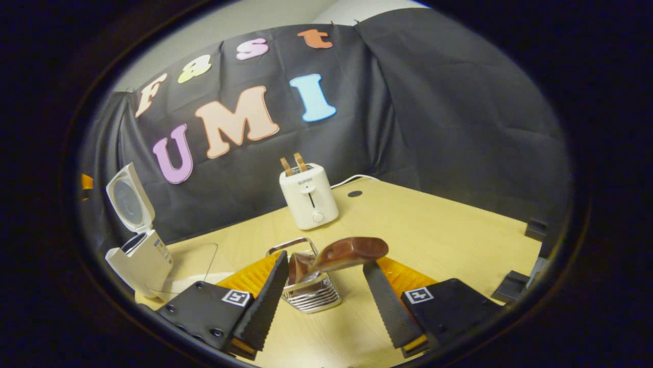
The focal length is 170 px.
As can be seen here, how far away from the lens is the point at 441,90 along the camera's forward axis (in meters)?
0.491

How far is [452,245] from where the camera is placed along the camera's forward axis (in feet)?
0.699

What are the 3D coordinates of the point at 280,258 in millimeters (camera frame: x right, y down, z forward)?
(-38, 68, 123)

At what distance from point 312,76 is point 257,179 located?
0.648 meters

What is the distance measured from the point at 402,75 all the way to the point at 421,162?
571mm

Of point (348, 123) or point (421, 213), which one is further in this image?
point (348, 123)

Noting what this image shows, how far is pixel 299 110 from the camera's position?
67.5 centimetres

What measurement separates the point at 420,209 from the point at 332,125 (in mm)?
555

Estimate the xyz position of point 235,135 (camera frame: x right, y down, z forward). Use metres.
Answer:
(-0.406, -0.270, 0.621)

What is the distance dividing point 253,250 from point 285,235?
10.4 centimetres

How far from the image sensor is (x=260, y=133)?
0.654 meters

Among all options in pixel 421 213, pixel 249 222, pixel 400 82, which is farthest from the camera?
pixel 400 82

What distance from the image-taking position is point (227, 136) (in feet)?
2.001

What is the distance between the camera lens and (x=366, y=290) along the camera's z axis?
0.628ft

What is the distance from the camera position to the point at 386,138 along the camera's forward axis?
0.762 m

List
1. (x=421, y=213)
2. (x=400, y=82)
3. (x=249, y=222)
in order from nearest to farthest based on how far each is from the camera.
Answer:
(x=421, y=213) < (x=249, y=222) < (x=400, y=82)

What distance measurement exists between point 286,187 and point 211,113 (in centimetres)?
62.2

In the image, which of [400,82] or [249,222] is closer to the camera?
[249,222]

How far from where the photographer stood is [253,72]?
0.567 meters

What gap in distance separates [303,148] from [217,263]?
0.614 m

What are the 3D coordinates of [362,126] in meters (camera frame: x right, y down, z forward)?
(0.180, -0.340, 0.724)

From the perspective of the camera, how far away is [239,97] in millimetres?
582
